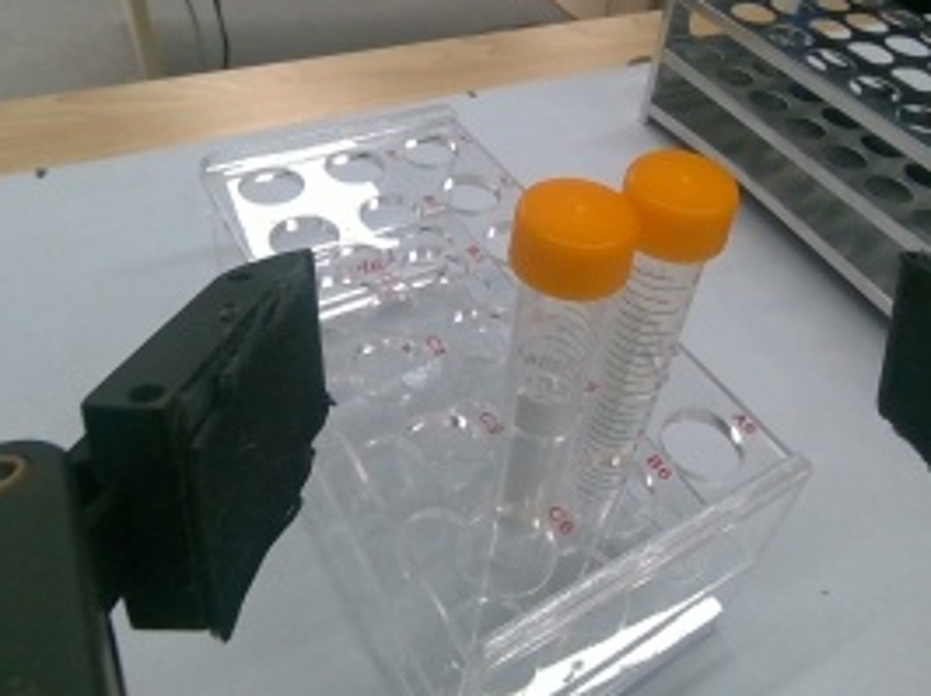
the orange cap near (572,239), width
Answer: 1.9 centimeters
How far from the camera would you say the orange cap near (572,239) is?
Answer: 12.0 centimeters
